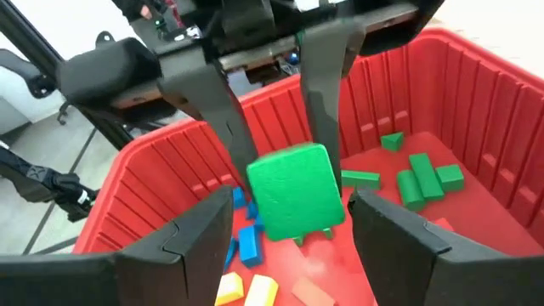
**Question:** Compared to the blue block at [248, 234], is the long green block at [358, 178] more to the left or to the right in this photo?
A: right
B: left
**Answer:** A

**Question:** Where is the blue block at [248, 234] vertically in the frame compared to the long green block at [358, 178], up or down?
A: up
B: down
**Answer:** B

